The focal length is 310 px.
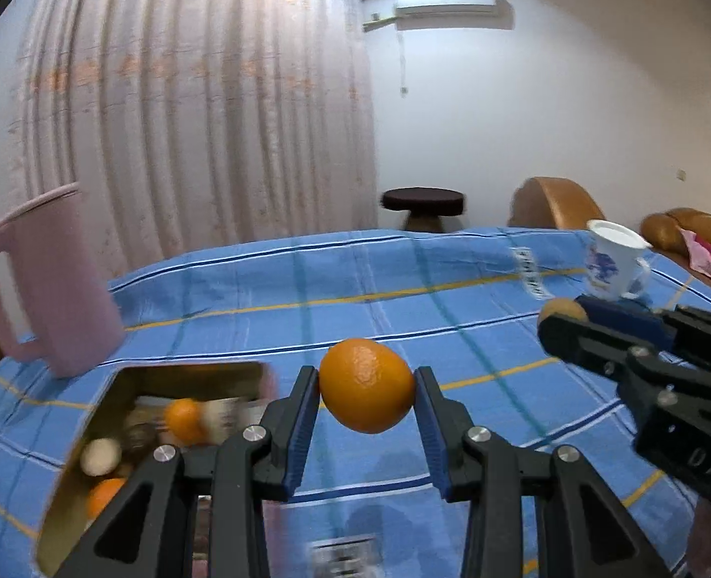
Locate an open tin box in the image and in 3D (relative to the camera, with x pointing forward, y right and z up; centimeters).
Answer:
[125,402], at (19.9, -20.1, -9.7)

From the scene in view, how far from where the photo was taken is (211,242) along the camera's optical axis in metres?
1.176

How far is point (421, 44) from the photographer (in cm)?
190.2

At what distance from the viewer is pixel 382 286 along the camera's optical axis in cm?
37.6

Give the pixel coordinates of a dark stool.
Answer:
(423, 204)

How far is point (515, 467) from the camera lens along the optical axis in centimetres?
6.0

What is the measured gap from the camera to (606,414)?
0.565 ft

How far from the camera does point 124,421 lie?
0.192 m

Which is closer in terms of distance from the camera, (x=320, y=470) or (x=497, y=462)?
(x=497, y=462)

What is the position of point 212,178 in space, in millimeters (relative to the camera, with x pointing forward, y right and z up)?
(1126, -595, 463)

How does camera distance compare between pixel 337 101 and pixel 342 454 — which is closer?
pixel 342 454

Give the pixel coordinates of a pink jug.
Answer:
(50, 282)

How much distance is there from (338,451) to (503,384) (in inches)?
5.74

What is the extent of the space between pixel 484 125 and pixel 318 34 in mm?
1446

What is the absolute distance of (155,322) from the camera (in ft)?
1.139

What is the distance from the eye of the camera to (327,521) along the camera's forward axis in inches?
5.50

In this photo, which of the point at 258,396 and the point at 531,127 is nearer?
the point at 258,396

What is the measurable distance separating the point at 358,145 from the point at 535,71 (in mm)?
1615

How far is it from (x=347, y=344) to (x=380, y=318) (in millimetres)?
218

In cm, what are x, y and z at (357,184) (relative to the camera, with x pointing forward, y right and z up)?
(228.2, 0.9, 80.5)
